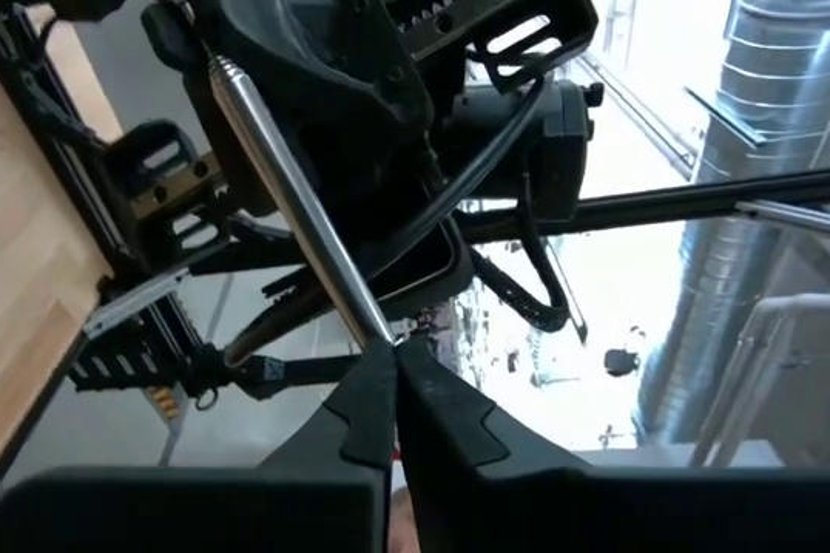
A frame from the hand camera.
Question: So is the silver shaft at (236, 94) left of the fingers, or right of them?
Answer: Left

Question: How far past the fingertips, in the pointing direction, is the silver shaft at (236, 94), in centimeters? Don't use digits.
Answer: Three centimetres

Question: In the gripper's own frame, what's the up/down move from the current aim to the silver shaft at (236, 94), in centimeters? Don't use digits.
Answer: Six centimetres up

